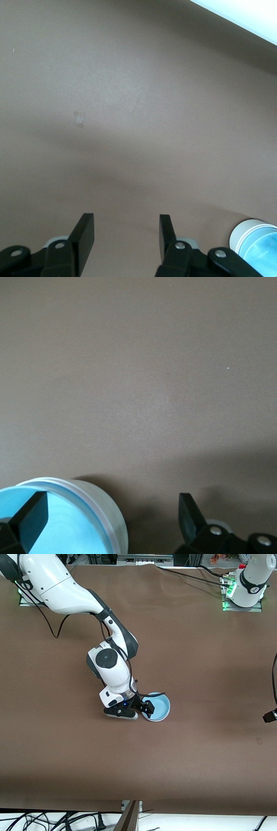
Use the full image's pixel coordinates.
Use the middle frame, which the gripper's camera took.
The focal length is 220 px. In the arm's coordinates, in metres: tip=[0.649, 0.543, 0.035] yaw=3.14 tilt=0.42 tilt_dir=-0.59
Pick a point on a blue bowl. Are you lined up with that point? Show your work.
Blue bowl: at (72, 525)
Going straight down, the gripper lands at: (133, 487)
Offset right in the image ≈ -0.055 m
Offset up in the image ≈ -0.035 m
Image right, in the arm's axes = (cos(yaw), sin(yaw)) = (cos(3.14), sin(3.14)) = (-1.000, 0.002)
Image up, in the arm's axes = (-sin(yaw), cos(yaw)) = (-0.002, -1.000)
Move = offset right * image right + offset up * image up = -0.055 * (-1.000, 0.002) + (-0.035) * (-0.002, -1.000) = (0.055, 0.035) m
New position = tip + move = (0.649, 0.543) + (0.055, 0.035) = (0.704, 0.578) m
Distance to move = sqrt(0.055^2 + 0.035^2) = 0.065 m
Lined up (within 0.02 m)? 0.065 >= 0.02, so no
